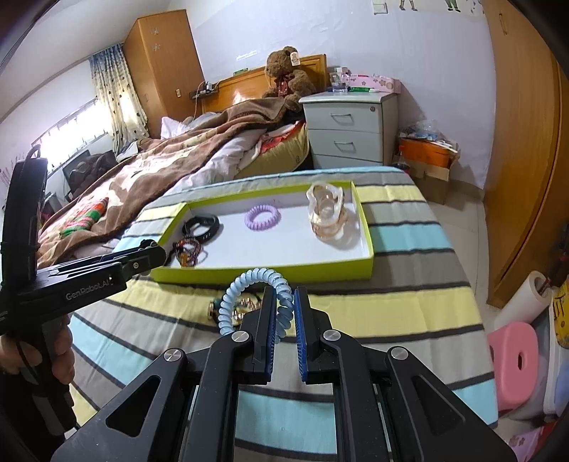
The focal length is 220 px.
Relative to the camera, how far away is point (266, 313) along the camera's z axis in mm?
90

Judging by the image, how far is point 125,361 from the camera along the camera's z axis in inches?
6.98

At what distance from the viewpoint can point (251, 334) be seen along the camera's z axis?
7.6 centimetres

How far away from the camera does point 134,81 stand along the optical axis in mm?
1639

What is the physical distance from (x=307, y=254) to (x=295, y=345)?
110 millimetres

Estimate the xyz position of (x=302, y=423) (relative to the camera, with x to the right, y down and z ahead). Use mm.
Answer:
(15, 141, 123)

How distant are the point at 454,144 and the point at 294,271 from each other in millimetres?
1295

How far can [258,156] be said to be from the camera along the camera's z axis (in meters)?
0.90

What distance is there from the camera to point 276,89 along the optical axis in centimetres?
109.2

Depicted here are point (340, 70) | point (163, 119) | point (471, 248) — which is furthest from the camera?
point (163, 119)

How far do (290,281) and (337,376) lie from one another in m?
0.16

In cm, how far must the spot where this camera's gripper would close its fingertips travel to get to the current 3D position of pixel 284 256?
13.0

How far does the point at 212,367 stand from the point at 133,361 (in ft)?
0.71

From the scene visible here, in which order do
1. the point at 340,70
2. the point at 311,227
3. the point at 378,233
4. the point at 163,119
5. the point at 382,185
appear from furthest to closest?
the point at 163,119, the point at 340,70, the point at 382,185, the point at 311,227, the point at 378,233

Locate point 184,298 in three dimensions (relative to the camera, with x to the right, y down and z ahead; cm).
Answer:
(-11.9, 7.2, 24.0)

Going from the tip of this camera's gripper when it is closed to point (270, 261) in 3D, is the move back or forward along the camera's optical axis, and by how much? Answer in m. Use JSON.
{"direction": "forward", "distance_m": 0.128}

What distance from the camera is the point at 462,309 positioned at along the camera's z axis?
15.3cm

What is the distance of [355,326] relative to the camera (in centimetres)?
17.7

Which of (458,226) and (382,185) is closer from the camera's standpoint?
(382,185)

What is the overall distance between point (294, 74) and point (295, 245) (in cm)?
118.1

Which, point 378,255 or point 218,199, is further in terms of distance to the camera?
point 218,199

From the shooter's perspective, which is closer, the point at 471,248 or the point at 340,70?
the point at 471,248

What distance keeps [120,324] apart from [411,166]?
125.4 centimetres

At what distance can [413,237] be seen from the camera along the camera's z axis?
0.780 ft

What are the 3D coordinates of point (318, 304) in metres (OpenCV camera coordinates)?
(0.034, 0.063, 0.203)

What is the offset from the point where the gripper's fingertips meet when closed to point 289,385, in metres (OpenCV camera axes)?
(0.004, 0.083, 0.020)

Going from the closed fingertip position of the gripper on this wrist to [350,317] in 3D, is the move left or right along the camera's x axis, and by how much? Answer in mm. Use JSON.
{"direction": "right", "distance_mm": 61}
